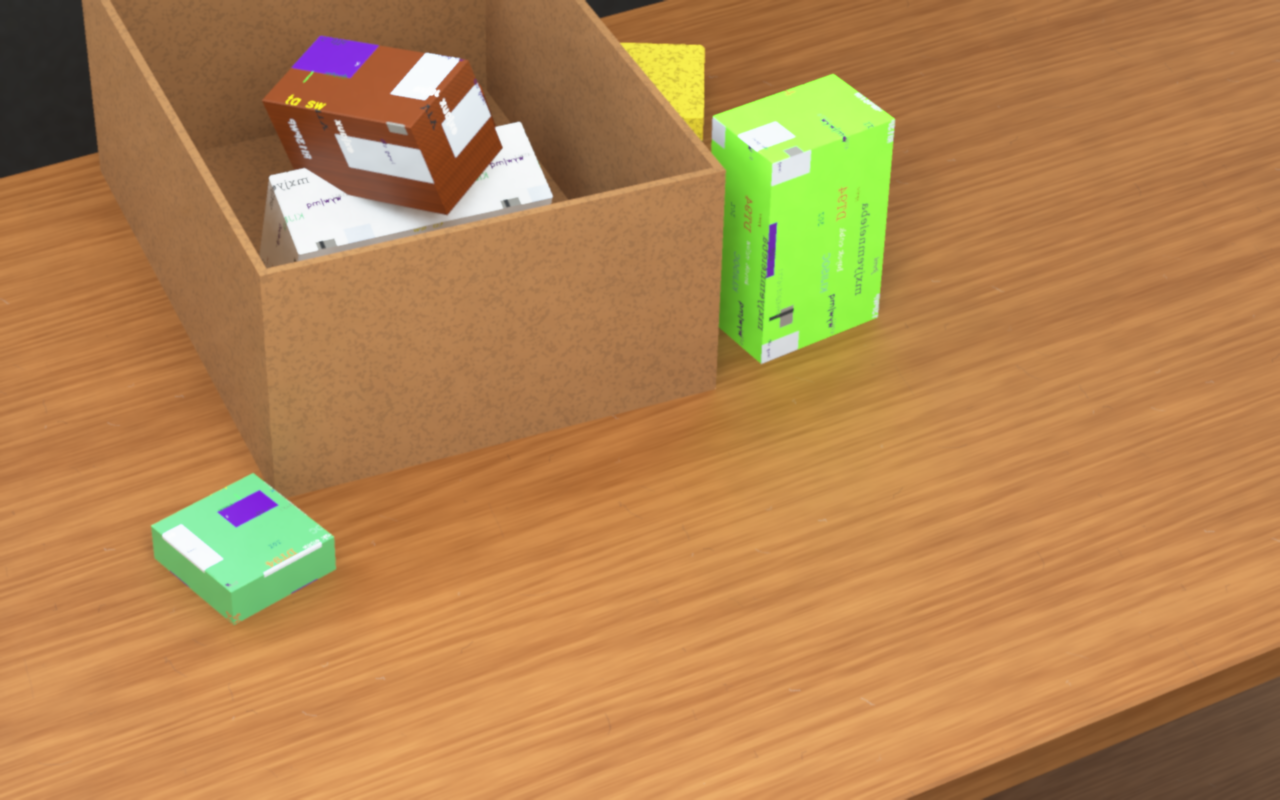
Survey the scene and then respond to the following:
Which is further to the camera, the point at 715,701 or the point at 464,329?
the point at 464,329

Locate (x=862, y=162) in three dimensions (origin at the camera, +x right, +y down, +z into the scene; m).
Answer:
(0.143, -0.153, 1.890)

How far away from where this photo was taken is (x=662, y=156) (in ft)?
6.203

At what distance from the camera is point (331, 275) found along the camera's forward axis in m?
1.734

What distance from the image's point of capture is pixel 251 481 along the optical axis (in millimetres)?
1788

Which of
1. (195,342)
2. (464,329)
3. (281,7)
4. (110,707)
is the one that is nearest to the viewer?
(110,707)

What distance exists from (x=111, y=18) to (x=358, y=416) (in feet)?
1.129

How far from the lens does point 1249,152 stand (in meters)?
2.156

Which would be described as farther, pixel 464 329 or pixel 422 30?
pixel 422 30

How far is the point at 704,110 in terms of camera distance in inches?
86.05

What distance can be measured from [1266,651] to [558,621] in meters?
0.417

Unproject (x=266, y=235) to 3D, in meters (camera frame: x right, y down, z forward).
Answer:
(-0.246, -0.108, 1.936)

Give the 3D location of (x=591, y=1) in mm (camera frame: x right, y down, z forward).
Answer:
(-44, -366, 2696)

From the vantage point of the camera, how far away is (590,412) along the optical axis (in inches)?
74.12

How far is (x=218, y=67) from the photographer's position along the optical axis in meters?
2.088

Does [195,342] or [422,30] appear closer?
[195,342]

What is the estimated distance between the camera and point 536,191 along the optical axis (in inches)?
75.70

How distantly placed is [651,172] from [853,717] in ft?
1.390

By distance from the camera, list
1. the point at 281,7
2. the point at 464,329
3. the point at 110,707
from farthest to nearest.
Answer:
the point at 281,7 > the point at 464,329 > the point at 110,707

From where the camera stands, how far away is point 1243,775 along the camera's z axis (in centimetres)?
261.4

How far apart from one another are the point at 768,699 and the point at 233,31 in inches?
26.99

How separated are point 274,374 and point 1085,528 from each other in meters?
0.505

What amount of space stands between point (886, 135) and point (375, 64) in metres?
0.330
